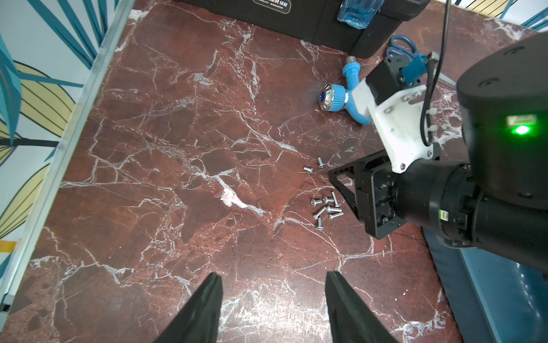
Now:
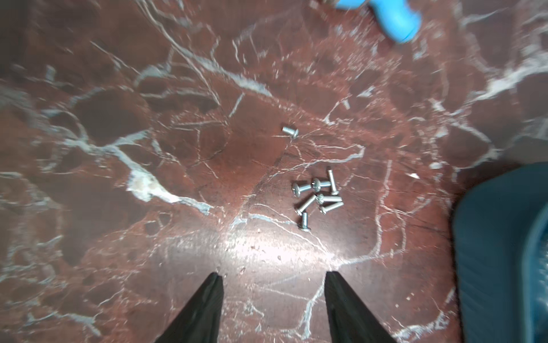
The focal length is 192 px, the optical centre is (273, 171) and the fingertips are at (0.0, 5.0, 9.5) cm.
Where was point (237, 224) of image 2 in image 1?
[278, 223]
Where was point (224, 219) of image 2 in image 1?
[271, 220]
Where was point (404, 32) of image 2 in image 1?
[365, 120]
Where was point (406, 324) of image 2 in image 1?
[408, 319]
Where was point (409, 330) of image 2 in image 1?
[411, 325]
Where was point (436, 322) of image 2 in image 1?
[434, 321]
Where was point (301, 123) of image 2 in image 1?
[313, 165]
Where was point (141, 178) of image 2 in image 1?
[228, 193]
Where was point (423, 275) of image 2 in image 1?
[412, 274]
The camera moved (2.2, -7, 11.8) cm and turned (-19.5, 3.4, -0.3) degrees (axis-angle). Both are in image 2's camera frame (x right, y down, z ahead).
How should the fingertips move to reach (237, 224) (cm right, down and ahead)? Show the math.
Match in image 1: (278, 223)
Lens distortion: small
Corrected for the turn = (278, 223) rotated by (19.5, -3.4, 0.3) degrees = (266, 156)
Disparity in y = 156 - 224 = -68 px
Pixels from centre = 156 - 171 = -15 px
Depth = (focal length * move down - pixels from centre * move ahead) / disparity = (192 * (-7) - (-15) * 11.8) / (-68) = (-1344 - (-177)) / (-68) = -1167 / (-68) = 17.2 cm
Right of the camera: about -3.3 cm
Down from the camera: about 4.4 cm
Offset = (right, down, depth) - fingertips = (-3.3, 4.4, 17.2) - (0.0, 5.0, 9.5) = (-3.3, -0.6, 7.7) cm
Is that point where the fingertips would close? no
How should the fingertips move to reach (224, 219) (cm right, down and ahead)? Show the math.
Match in image 1: (271, 220)
Lens distortion: small
Corrected for the turn = (271, 220) rotated by (19.5, -3.4, 0.3) degrees = (260, 154)
Disparity in y = 154 - 219 = -65 px
Pixels from centre = 154 - 171 = -17 px
Depth = (focal length * move down - pixels from centre * move ahead) / disparity = (192 * (-7) - (-17) * 11.8) / (-65) = (-1344 - (-200.6)) / (-65) = -1143.4 / (-65) = 17.6 cm
Right of the camera: about -4.5 cm
Down from the camera: about 4.1 cm
Offset = (right, down, depth) - fingertips = (-4.5, 4.1, 17.6) - (0.0, 5.0, 9.5) = (-4.5, -0.9, 8.1) cm
Is that point where the fingertips would close? no
